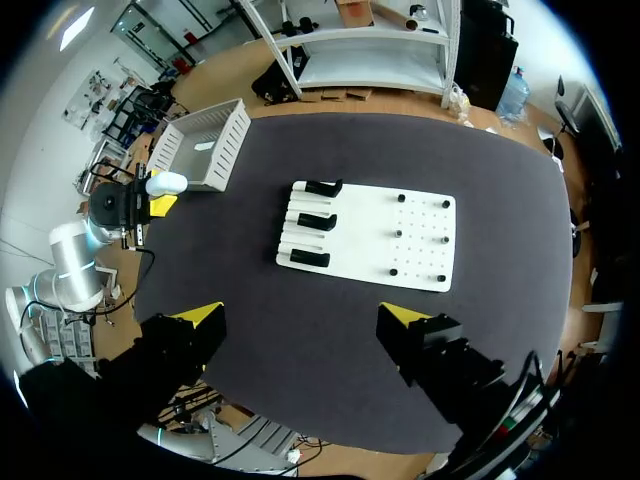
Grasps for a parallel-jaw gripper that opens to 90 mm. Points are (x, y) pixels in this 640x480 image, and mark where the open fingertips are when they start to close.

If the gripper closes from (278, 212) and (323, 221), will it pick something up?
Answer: No

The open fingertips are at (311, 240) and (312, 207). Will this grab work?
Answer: Yes

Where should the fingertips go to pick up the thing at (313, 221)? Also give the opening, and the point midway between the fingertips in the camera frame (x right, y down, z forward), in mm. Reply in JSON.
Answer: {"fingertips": [[317, 236], [322, 212]], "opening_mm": 42, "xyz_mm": [20, -15, 351]}

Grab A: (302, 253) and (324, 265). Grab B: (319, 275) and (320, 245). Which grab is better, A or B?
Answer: B

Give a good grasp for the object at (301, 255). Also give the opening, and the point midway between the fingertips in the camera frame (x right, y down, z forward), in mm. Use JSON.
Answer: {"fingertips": [[310, 272], [315, 246]], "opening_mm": 42, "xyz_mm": [9, 42, 340]}

